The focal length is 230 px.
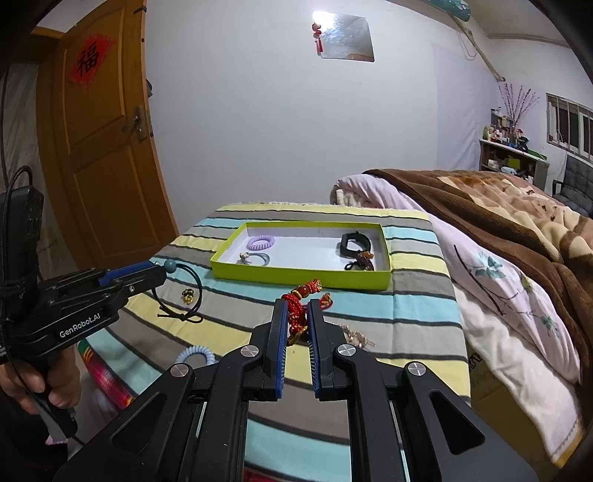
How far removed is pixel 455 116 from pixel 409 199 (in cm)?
166.9

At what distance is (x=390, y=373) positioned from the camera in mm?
65

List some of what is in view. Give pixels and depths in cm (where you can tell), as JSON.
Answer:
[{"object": "green tray", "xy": [297, 276], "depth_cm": 32.5}, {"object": "red knotted bracelet", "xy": [300, 308]}, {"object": "door", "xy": [100, 148]}, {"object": "black cord", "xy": [201, 290]}]

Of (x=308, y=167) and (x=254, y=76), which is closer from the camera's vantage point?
(x=254, y=76)

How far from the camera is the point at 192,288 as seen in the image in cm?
35.5

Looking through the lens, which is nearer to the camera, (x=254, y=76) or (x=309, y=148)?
(x=254, y=76)

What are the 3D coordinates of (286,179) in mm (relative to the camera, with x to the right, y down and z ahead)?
(-57, -459, 1456)

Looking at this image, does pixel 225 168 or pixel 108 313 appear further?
pixel 225 168

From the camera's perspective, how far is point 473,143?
155.2 cm

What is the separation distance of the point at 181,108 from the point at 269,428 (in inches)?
60.56

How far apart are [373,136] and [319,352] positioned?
5.435ft

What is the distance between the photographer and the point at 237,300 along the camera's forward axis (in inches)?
12.67

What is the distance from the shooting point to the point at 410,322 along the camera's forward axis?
9.82 inches

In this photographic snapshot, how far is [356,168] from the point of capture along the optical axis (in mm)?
1505

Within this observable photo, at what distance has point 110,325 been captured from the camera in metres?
0.27

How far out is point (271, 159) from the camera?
137.4 centimetres

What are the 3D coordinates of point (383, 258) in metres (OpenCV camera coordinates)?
(0.147, 0.015, 0.361)

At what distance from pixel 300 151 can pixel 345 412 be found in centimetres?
143.9
